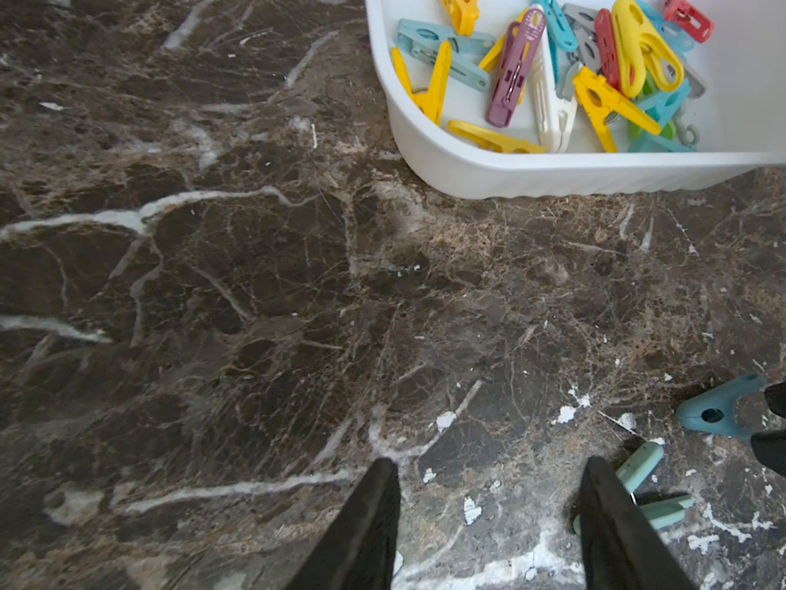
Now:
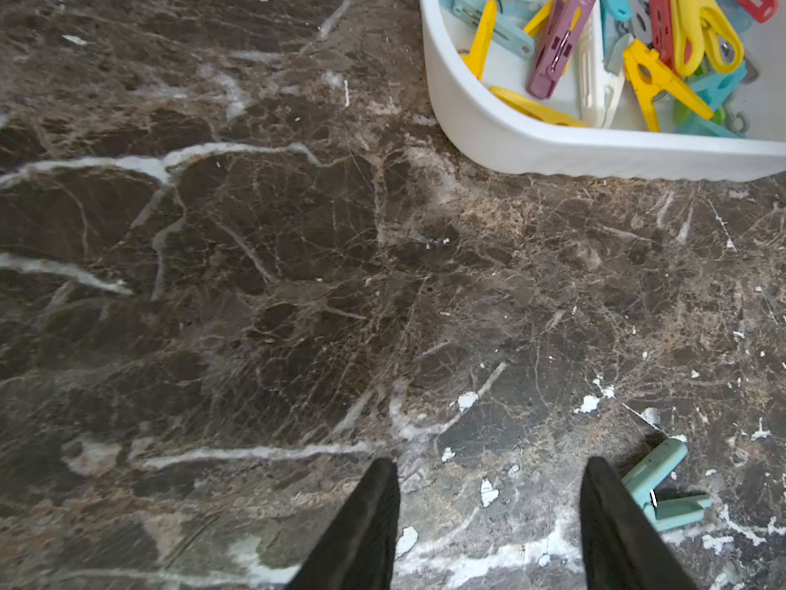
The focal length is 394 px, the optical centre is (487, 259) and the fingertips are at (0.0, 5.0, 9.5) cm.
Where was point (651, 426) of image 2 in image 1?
[629, 432]
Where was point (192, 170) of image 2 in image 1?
[167, 219]
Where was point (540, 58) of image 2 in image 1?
[495, 90]
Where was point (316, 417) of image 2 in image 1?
[297, 449]
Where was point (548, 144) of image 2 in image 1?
[501, 172]
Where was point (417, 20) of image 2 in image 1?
[373, 65]
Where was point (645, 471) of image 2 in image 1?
[624, 476]
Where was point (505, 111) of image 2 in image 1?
[457, 144]
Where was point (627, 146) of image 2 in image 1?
[578, 167]
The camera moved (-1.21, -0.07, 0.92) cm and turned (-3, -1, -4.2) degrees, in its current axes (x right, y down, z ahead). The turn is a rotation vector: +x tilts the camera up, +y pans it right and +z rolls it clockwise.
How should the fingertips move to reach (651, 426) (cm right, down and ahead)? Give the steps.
Match in image 1: (629, 432)
Lens distortion: small
Corrected for the turn = (629, 432) rotated by (3, 1, 4.2) degrees = (621, 419)
Shift in x = 621 - 651 = -30 px
Pixels from centre = 621 - 487 = 134 px
Depth = (focal length * move right - pixels from centre * move ahead) / shift = (394 * (-1.21) - 134 * 0.92) / (-30) = (-476.74 - 123.28) / (-30) = -600.02 / (-30) = 20.0 cm
Right of the camera ≈ 8.4 cm
Down from the camera ≈ 8.0 cm
Offset = (right, down, depth) - fingertips = (8.4, 8.0, 20.0) - (0.0, 5.0, 9.5) = (8.4, 3.0, 10.5) cm
Would the fingertips close on that exact spot? no
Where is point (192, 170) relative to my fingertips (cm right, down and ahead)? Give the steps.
Match in image 1: (167, 219)
Lens distortion: small
Corrected for the turn = (167, 219) rotated by (3, 1, 4.2) degrees = (180, 176)
Shift in x = 180 - 192 = -12 px
Pixels from centre = 180 - 487 = -307 px
Depth = (focal length * move right - pixels from centre * move ahead) / shift = (394 * (-1.21) - (-307) * 0.92) / (-12) = (-476.74 - (-282.44)) / (-12) = -194.3 / (-12) = 16.2 cm
Right of the camera ≈ -12.2 cm
Down from the camera ≈ -3.4 cm
Offset = (right, down, depth) - fingertips = (-12.2, -3.4, 16.2) - (0.0, 5.0, 9.5) = (-12.2, -8.4, 6.7) cm
Would the fingertips close on that exact spot? no
